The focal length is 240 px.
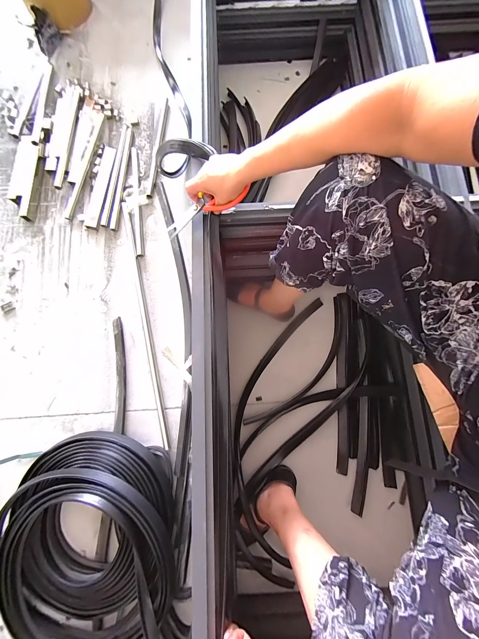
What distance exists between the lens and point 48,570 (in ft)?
2.03

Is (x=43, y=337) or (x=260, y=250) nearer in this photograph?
(x=260, y=250)

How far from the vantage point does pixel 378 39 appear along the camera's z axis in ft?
2.56

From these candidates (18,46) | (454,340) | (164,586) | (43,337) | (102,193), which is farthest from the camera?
(18,46)

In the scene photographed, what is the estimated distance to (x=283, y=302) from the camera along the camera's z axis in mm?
698

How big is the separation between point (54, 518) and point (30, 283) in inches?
28.55

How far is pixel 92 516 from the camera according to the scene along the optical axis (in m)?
0.70

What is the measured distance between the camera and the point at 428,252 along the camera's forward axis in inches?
11.24

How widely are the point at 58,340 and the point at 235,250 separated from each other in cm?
64.2

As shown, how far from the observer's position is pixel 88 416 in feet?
2.37

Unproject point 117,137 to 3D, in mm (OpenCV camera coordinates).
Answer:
(-480, -717, 934)

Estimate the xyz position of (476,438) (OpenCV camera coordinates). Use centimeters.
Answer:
(36.3, 18.2, 36.3)

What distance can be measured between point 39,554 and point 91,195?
43.65 inches

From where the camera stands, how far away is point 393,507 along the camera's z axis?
2.191ft

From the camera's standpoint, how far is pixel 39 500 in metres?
0.61

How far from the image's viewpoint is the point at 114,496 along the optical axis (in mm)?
600

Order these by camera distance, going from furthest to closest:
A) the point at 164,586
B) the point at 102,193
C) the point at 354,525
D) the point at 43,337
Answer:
1. the point at 102,193
2. the point at 43,337
3. the point at 354,525
4. the point at 164,586

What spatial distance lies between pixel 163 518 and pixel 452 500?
2.083 feet

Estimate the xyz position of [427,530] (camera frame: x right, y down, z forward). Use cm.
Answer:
(28.2, 31.5, 35.5)

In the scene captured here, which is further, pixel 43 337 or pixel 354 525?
pixel 43 337

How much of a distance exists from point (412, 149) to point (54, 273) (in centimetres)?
99.3

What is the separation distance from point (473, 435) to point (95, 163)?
129.3 centimetres

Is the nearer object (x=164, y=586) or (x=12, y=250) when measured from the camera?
(x=164, y=586)
